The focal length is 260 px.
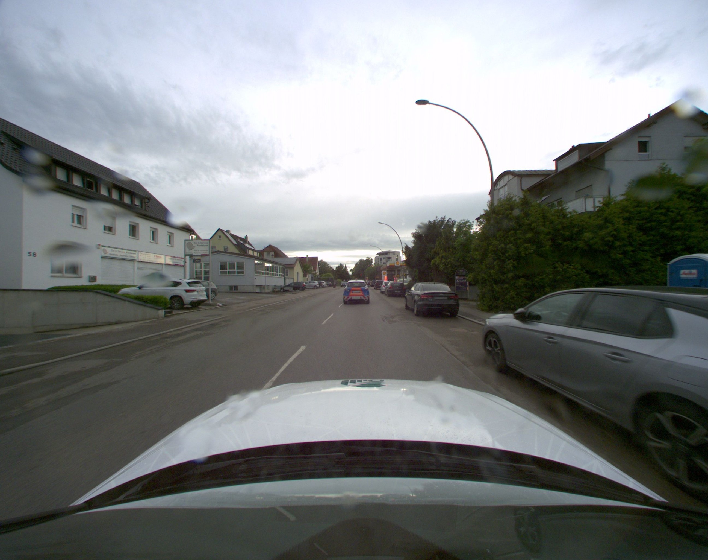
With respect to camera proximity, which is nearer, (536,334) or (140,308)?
(536,334)

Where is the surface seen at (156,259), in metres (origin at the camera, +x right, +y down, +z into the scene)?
(-18.53, -1.71, 24.25)

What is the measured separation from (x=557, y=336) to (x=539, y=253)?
9385mm

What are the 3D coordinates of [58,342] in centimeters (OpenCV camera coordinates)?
(-808, 171, 713)

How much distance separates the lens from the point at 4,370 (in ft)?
16.1

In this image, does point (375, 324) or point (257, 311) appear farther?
point (257, 311)

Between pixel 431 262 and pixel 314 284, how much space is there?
116 ft

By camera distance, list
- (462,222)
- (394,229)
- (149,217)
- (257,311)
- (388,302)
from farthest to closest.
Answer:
(394,229) → (149,217) → (462,222) → (388,302) → (257,311)

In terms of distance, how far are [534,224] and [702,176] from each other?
23.9ft

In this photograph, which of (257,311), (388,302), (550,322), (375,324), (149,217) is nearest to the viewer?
(550,322)

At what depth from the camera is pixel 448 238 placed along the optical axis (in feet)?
71.8

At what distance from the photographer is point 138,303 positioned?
1147cm

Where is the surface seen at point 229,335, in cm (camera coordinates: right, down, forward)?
(-394, 169, 804)

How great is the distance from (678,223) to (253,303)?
21944 millimetres

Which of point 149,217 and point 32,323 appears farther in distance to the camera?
point 149,217

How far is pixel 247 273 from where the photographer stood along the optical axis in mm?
33732

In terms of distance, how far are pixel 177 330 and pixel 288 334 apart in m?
4.52

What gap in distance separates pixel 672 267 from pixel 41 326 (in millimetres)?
24183

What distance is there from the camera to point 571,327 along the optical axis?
2886 mm

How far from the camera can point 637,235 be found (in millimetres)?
10667

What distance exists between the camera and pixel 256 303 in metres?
18.8

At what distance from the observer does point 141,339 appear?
7.77m

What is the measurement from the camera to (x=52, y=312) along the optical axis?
1143 centimetres
